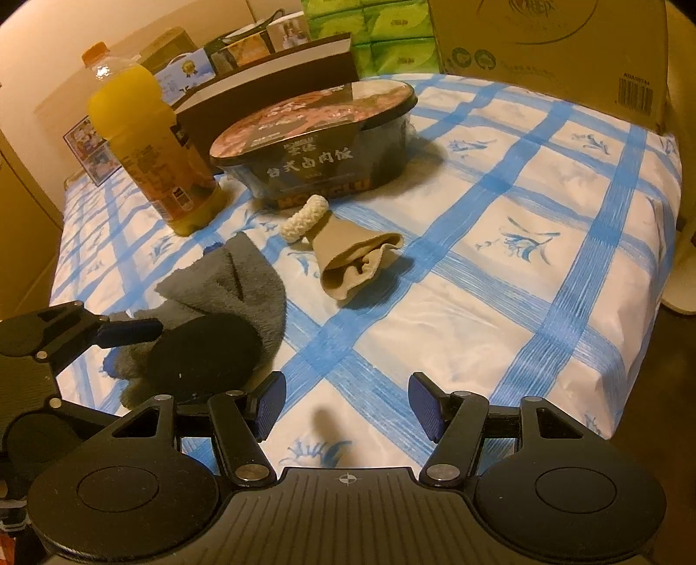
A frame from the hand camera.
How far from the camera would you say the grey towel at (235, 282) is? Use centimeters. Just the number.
24.9
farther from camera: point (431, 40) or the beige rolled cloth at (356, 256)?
point (431, 40)
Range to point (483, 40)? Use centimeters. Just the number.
36.6
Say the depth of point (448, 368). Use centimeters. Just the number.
18.3
